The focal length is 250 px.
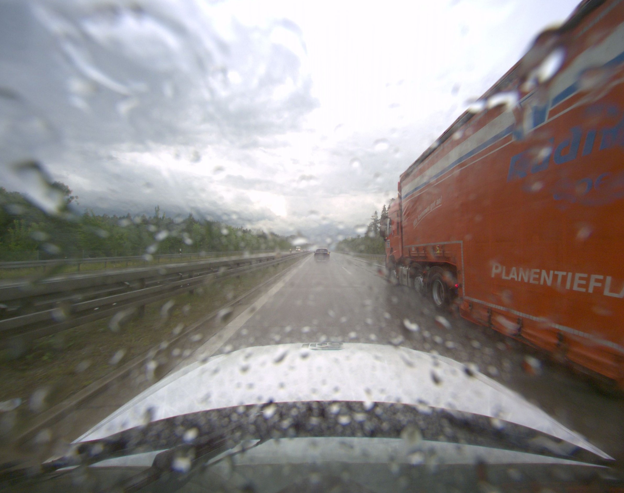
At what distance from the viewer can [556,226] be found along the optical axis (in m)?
2.93

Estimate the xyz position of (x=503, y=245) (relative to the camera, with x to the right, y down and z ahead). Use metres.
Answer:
(2.93, -0.02, 3.80)

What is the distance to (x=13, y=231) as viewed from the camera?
16.8 meters

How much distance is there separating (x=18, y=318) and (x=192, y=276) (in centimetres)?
390

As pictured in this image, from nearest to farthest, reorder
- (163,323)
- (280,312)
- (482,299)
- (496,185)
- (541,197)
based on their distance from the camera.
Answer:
(541,197)
(496,185)
(482,299)
(163,323)
(280,312)

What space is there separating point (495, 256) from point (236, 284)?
852 centimetres

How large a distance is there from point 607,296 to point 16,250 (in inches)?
1022

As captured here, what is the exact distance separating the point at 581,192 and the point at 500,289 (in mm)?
1729

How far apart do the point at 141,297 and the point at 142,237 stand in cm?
2692

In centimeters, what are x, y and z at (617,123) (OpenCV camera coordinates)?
(289, -115, 232)

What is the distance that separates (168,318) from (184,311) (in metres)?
0.53

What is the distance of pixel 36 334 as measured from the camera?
10.3ft

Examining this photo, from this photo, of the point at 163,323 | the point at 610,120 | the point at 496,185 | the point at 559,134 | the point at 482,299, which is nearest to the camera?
the point at 610,120

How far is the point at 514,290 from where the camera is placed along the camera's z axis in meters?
3.63

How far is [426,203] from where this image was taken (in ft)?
21.3

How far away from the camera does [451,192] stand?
5.25m

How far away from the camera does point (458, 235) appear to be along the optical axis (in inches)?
194

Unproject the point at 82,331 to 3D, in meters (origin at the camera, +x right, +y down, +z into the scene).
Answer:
(-3.67, 1.35, 4.21)

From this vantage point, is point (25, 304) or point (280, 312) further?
point (280, 312)

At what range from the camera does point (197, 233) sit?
40.1 m

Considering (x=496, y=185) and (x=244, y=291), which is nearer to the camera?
(x=496, y=185)

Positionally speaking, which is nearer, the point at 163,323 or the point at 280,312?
the point at 163,323

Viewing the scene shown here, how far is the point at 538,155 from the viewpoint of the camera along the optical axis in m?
3.17
